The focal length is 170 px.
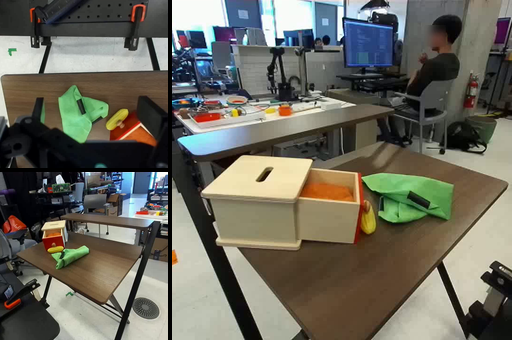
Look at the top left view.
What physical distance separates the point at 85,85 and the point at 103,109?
95 mm

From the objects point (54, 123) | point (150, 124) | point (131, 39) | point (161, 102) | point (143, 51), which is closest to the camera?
point (150, 124)

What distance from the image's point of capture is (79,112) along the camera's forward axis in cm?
56.3

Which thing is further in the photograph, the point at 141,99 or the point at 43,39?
the point at 43,39

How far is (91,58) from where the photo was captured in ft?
4.130

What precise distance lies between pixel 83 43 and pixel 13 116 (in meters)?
0.765

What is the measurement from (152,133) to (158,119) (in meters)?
0.016

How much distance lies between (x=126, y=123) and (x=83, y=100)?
145mm

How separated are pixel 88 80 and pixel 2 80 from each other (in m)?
0.326

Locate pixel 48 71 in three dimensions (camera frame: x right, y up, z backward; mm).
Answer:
(-283, 100, -1345)

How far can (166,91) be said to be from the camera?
54.0 cm

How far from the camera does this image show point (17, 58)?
1377 millimetres

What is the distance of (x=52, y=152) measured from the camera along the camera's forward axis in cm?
8.4

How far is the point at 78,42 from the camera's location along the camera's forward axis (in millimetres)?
1234

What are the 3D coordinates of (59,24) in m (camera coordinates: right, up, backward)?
(-0.077, 0.186, -0.529)

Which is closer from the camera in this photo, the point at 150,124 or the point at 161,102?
the point at 150,124

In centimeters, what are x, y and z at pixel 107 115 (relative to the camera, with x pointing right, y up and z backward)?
(7.9, -10.8, -59.2)

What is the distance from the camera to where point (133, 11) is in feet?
1.589

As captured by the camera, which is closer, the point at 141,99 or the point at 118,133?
the point at 141,99

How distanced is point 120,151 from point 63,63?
1.243 metres

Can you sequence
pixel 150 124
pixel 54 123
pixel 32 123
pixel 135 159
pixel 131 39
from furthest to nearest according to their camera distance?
1. pixel 54 123
2. pixel 131 39
3. pixel 150 124
4. pixel 32 123
5. pixel 135 159

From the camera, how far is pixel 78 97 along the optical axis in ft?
1.813

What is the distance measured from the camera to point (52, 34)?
21.32 inches
